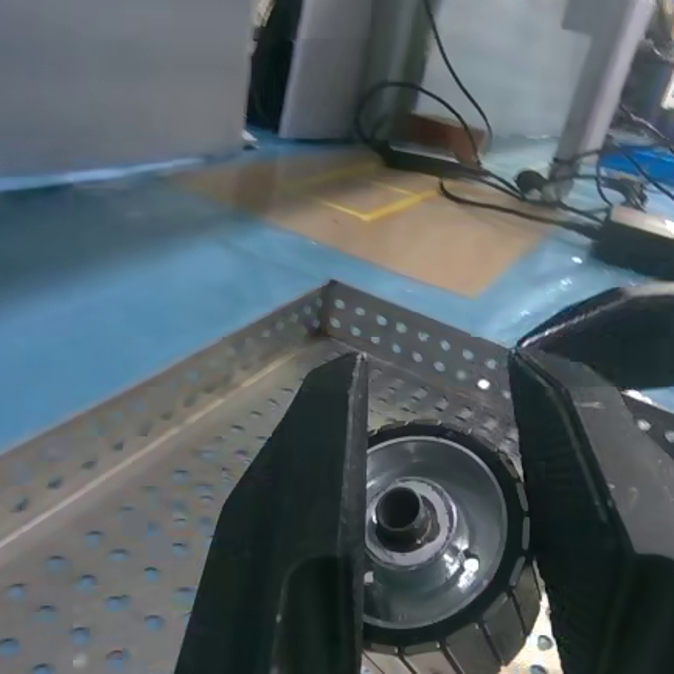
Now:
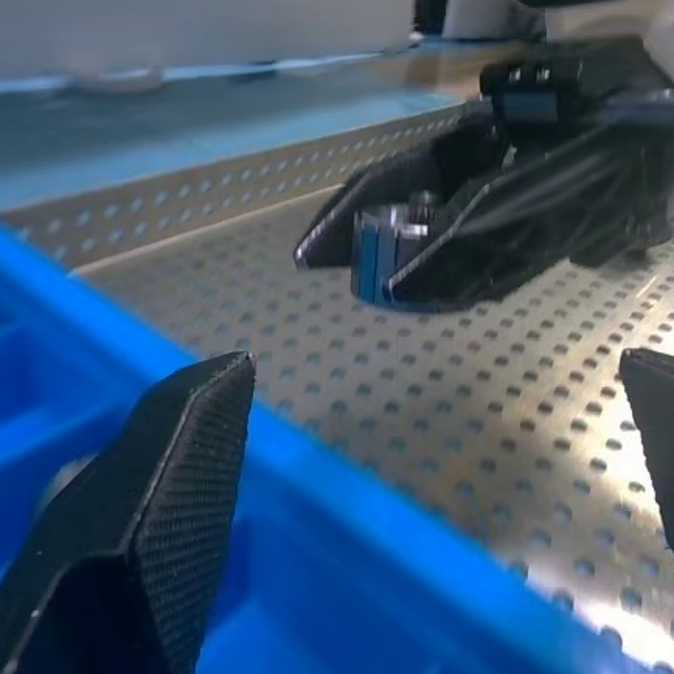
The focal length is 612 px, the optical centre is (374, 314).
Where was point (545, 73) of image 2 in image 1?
out of view
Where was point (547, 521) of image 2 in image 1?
out of view
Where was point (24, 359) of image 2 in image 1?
out of view
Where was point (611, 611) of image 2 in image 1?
out of view
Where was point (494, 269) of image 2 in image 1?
moved
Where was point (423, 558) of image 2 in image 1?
out of view
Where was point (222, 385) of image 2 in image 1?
on the gripper
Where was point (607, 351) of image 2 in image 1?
out of view
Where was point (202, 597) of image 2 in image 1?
on the gripper
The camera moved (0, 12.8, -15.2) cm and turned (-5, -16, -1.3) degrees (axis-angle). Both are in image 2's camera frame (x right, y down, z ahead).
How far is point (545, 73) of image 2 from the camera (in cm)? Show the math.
Same point in image 1: out of view, so can't triangulate
Depth ≈ 16.9 cm
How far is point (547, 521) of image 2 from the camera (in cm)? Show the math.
Same point in image 1: out of view, so can't triangulate
Depth ≈ 19.9 cm
